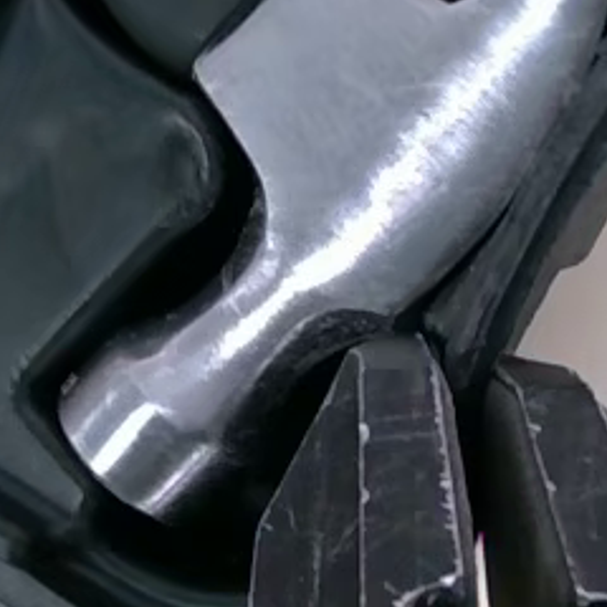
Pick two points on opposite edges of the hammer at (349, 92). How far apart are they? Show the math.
Real size: about 3.4 cm
Endpoints: (258, 7), (490, 225)
Size in the image = sqrt((490 - 258)^2 + (225 - 7)^2) = 318 px
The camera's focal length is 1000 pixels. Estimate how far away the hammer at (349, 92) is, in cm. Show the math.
Distance from the camera = focal length * real size / size in the image = 1000 * 3.4 / 318 = 10.7 cm
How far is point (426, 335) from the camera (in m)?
0.106
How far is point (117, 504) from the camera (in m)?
0.114
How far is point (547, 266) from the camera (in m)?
0.104
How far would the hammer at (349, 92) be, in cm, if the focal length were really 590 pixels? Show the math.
Distance from the camera = focal length * real size / size in the image = 590 * 3.4 / 318 = 6.3 cm
